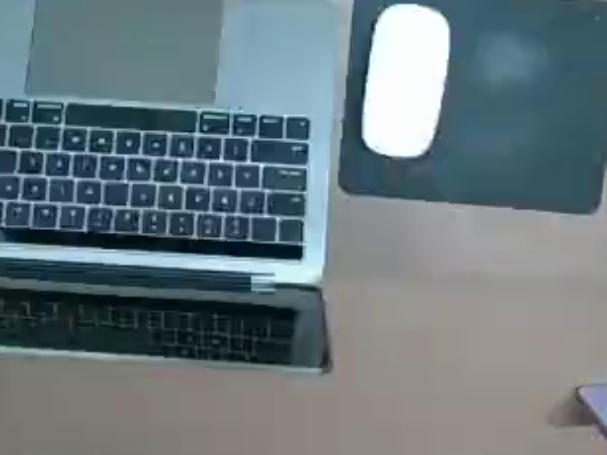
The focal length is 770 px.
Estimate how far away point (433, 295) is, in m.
0.619
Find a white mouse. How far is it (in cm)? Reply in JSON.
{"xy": [410, 56], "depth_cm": 56.1}
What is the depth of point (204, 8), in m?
0.552
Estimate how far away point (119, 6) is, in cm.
55.0
